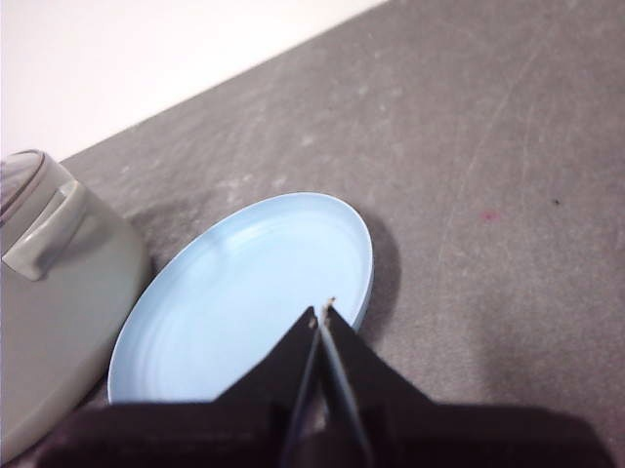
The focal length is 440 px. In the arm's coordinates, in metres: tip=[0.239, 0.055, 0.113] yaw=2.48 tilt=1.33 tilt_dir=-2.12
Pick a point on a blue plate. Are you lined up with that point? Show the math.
Blue plate: pixel (226, 303)
Going straight down, the gripper lands: below the image
Offset right in the image ≈ -0.123 m
Offset up in the image ≈ 0.142 m
Image right, in the arm's axes = (cos(yaw), sin(yaw)) = (cos(2.48), sin(2.48)) = (-0.789, 0.614)
Image up, in the arm's axes = (-sin(yaw), cos(yaw)) = (-0.614, -0.789)
Move = offset right × image right + offset up × image up = -0.123 × (-0.789, 0.614) + 0.142 × (-0.614, -0.789) = (0.010, -0.188) m
Target = tip + move = (0.239, 0.055) + (0.010, -0.188) = (0.249, -0.133) m
Length of the move = √(0.010² + (-0.188)²) = 0.188 m
Lined up (within 0.02 m)? 0.188 ≥ 0.02, so no
